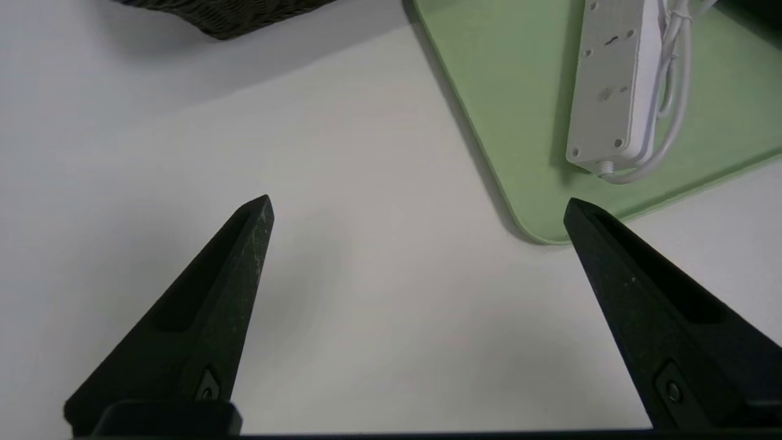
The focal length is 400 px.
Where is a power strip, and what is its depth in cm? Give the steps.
Location: (617, 81)
Endpoints: (576, 81), (657, 90)
Span in pixels = sqrt((657 - 576)**2 + (90 - 81)**2) = 81 px
True span ~ 5.6 cm
Depth = focal length * true span / span in pixels = 400 * 5.6 / 81 = 27.7 cm
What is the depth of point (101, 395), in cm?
6.1
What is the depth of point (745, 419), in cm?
6.2
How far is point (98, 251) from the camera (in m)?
0.311
